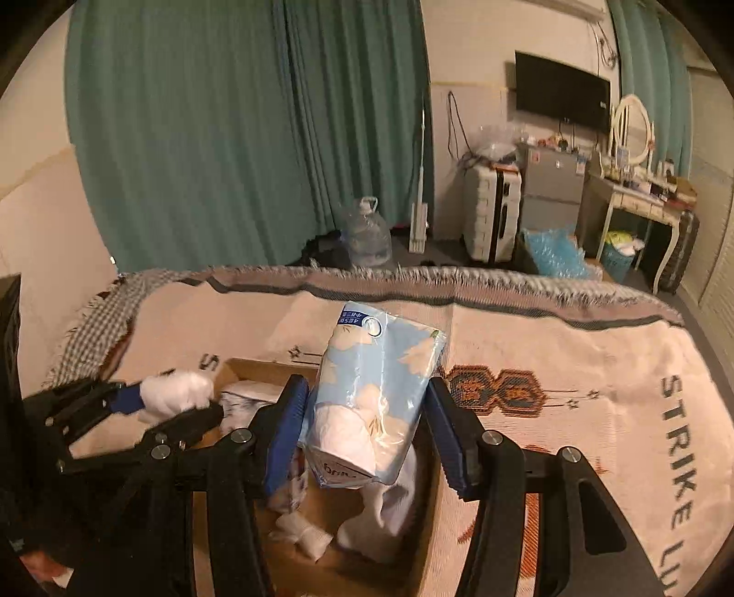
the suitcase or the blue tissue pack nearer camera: blue tissue pack
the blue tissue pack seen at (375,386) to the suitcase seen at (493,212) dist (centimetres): 158.5
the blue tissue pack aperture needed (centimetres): 4.3
